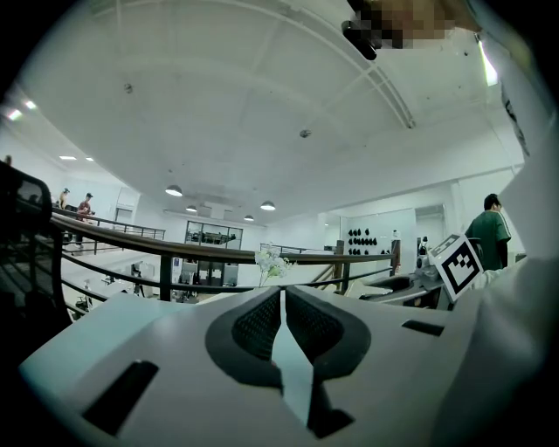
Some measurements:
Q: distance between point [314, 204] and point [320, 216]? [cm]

50.2

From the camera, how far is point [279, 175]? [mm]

4124

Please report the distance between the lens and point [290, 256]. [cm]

87.3

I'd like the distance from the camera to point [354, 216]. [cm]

459.4

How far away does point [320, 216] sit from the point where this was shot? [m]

4.184

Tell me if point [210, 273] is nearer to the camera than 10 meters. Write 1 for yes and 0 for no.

1

